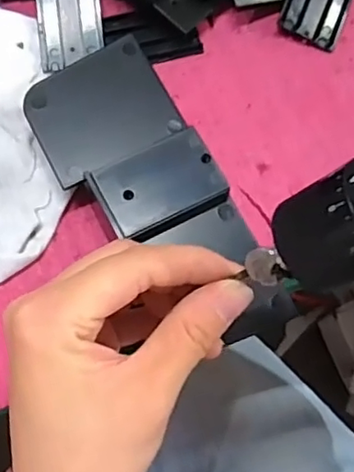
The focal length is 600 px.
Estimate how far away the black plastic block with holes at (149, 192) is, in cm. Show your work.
Edges: (104, 214), (214, 160)
Physical size ~ 5.8 cm
Size in the image = sqrt((214 - 104)**2 + (214 - 160)**2) = 123 px
Distance = focal length * physical size / size in the image = 600 * 5.8 / 123 = 28.3 cm
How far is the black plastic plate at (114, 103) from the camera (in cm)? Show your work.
Edges: (38, 143), (159, 80)
Physical size ~ 7.1 cm
Size in the image = sqrt((159 - 38)**2 + (143 - 80)**2) = 136 px
Distance = focal length * physical size / size in the image = 600 * 7.1 / 136 = 31.3 cm
